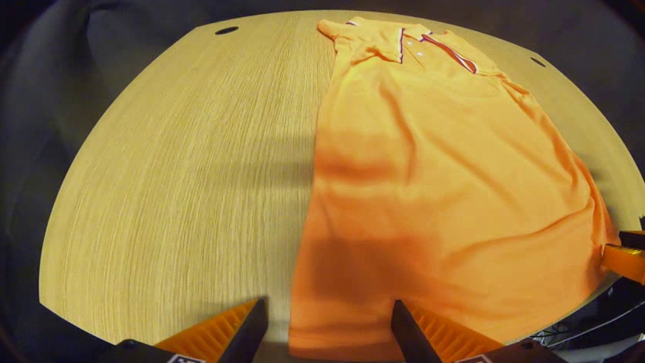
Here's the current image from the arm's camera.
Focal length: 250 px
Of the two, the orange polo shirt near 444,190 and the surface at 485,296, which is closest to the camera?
the surface at 485,296
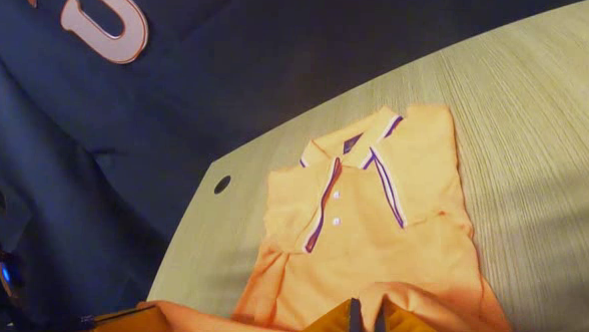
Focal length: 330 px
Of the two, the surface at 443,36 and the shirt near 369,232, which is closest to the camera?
the shirt near 369,232
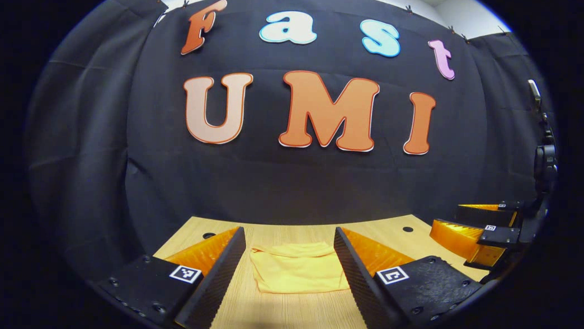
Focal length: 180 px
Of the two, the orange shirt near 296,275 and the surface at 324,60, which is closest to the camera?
the orange shirt near 296,275
